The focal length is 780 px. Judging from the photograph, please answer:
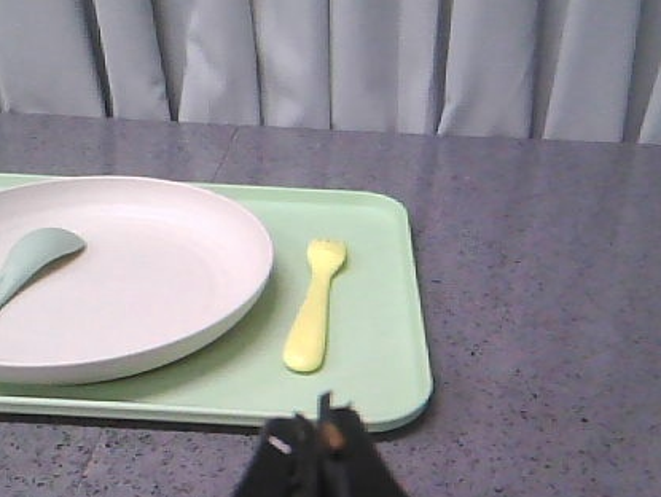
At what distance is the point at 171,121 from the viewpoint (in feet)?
2.560

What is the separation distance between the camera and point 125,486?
13.49 inches

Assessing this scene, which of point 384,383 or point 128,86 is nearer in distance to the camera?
point 384,383

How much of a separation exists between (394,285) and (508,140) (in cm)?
31.7

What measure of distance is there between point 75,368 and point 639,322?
1.075ft

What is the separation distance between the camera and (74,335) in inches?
17.14

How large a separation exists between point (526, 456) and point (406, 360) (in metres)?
0.083

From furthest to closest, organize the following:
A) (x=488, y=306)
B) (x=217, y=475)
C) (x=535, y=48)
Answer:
1. (x=535, y=48)
2. (x=488, y=306)
3. (x=217, y=475)

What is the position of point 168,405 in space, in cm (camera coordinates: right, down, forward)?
(-8.1, 7.8, 38.8)

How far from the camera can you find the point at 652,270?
0.541 meters

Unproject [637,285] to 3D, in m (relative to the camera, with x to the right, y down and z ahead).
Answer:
(0.200, 0.025, 0.522)

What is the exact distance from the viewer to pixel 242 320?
18.05 inches

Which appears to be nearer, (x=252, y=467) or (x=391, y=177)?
(x=252, y=467)

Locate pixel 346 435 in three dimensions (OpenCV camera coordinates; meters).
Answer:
(0.002, 0.025, 0.103)

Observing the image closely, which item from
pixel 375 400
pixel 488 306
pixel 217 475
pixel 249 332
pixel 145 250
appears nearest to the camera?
pixel 217 475

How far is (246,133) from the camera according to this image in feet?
2.472

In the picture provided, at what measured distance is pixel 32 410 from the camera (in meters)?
0.369

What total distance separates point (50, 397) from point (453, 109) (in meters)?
0.493

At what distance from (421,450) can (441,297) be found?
14.3cm

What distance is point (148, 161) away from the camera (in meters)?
0.679

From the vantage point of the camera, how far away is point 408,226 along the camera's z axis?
555 millimetres

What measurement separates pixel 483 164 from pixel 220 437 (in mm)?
413

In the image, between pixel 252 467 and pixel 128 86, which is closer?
pixel 252 467
